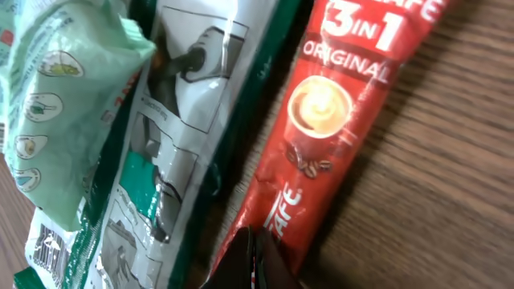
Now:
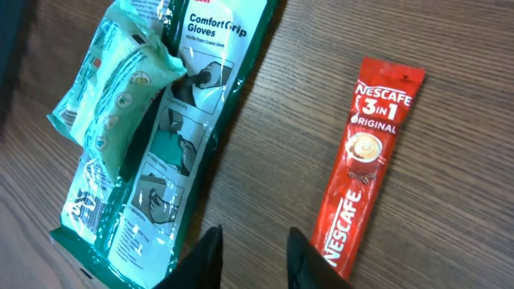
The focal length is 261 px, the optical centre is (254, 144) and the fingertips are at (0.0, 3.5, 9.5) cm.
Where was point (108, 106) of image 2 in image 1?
[18, 119]
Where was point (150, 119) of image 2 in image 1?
[120, 131]
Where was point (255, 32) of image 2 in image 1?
out of view
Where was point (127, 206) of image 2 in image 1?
[93, 263]
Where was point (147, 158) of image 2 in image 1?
[116, 195]
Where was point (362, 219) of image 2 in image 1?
out of view
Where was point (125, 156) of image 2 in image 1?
[92, 184]
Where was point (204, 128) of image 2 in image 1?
[194, 158]
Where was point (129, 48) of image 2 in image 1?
[41, 4]
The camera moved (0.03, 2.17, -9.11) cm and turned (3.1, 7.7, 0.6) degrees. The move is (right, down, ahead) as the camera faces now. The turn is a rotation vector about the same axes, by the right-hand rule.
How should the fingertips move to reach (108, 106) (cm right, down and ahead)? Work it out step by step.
Match in image 1: (18, 119)
Lens distortion: small
With the camera's turn undone = (18, 119) rotated by (-3.1, -7.7, -0.6) degrees = (-54, 134)
Disparity in x = -54 - 108 = -162 px
Pixels from centre = -54 - 254 = -308 px
Depth = (focal length * move right - pixels from centre * move ahead) / disparity = (261 * 0.03 - (-308) * (-9.11)) / (-162) = (7.83 - 2805.88) / (-162) = -2798.05 / (-162) = 17.3 cm
Right of the camera = (x - centre x) * depth / focal length = (108 - 254) * 17.3 / 261 = -9.7 cm
Down from the camera = (y - centre y) * depth / focal length = (106 - 144) * 17.3 / 261 = -2.5 cm
Offset = (right, down, depth) - fingertips = (-9.7, -2.5, 17.3) - (0.0, 3.5, 9.5) = (-9.7, -6.0, 7.8) cm
Between the fingers? no
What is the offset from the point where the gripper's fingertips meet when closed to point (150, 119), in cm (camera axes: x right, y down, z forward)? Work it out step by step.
Match in image 1: (120, 131)
Lens distortion: small
With the camera's turn undone = (120, 131) rotated by (-3.1, -7.7, -0.6) degrees = (72, 146)
Disparity in x = 72 - 150 = -78 px
Pixels from centre = 72 - 254 = -182 px
Depth = (focal length * move right - pixels from centre * move ahead) / disparity = (261 * 0.03 - (-182) * (-9.11)) / (-78) = (7.83 - 1658.02) / (-78) = -1650.19 / (-78) = 21.2 cm
Right of the camera = (x - centre x) * depth / focal length = (150 - 254) * 21.2 / 261 = -8.4 cm
Down from the camera = (y - centre y) * depth / focal length = (119 - 144) * 21.2 / 261 = -2.0 cm
Offset = (right, down, depth) - fingertips = (-8.4, -2.0, 21.2) - (0.0, 3.5, 9.5) = (-8.4, -5.5, 11.7) cm
Between the fingers? no
